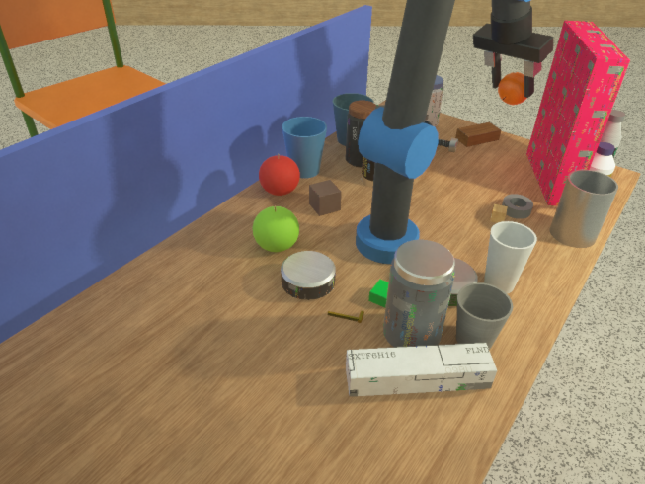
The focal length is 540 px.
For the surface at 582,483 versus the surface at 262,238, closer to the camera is the surface at 262,238.
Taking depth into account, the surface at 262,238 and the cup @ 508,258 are 382mm apart.
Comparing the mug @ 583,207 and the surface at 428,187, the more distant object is the surface at 428,187.
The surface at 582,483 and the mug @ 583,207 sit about 768mm from each other.
